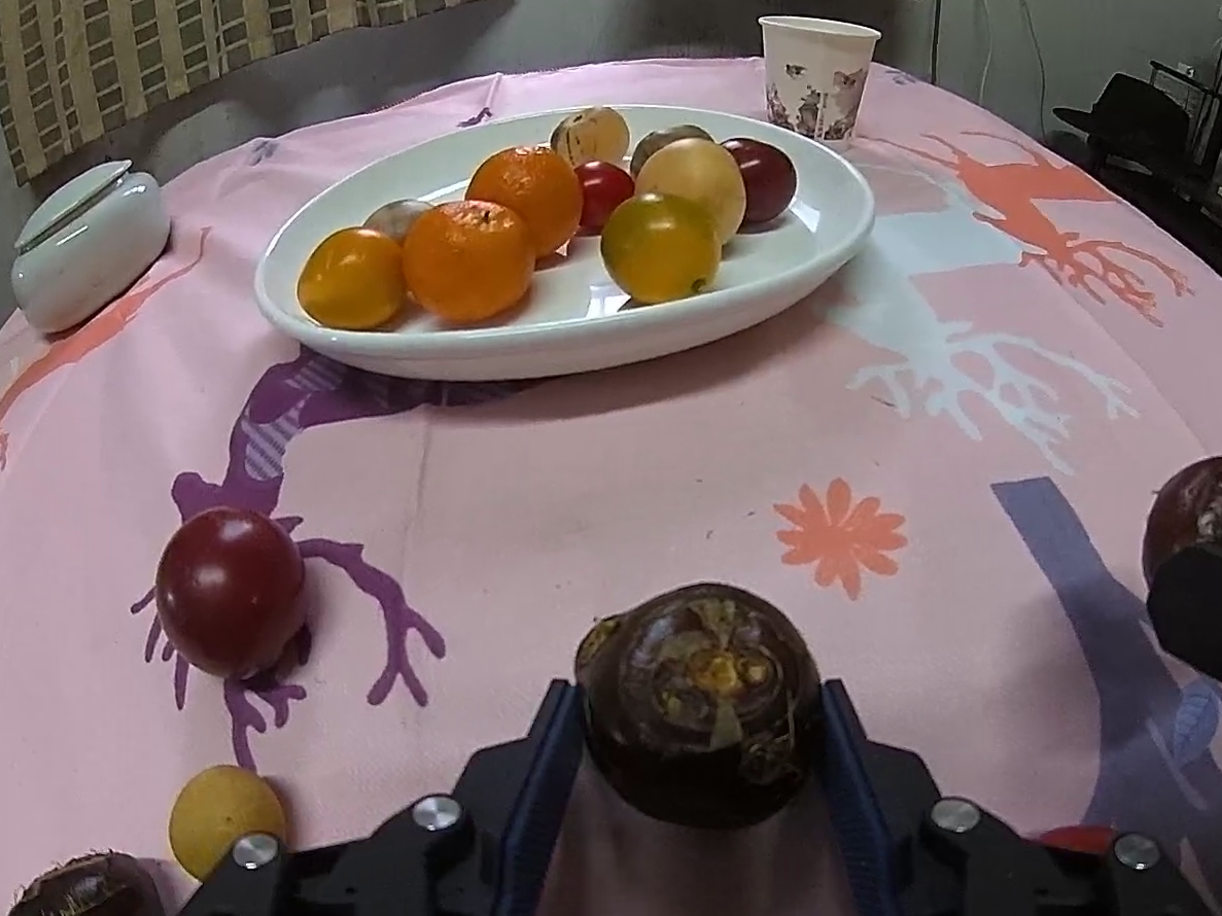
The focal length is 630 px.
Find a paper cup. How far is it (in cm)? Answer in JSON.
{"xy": [816, 63], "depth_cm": 28.0}
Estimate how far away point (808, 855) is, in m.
0.109
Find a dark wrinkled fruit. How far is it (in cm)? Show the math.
Position in the image: (702, 685)
Edge pixels: (587, 729), (819, 688)
Span in pixels = √((819 − 587)² + (729 − 688)²) = 236 px
Actual span ≈ 4.2 cm
Distance from the camera = focal length × actual span / span in pixels = 630 × 4.2 / 236 = 11.2 cm
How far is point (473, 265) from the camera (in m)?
0.180
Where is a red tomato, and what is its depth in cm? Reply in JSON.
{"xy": [604, 183], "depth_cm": 23.2}
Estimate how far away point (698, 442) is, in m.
0.173
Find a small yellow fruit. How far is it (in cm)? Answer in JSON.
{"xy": [221, 806], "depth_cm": 8.9}
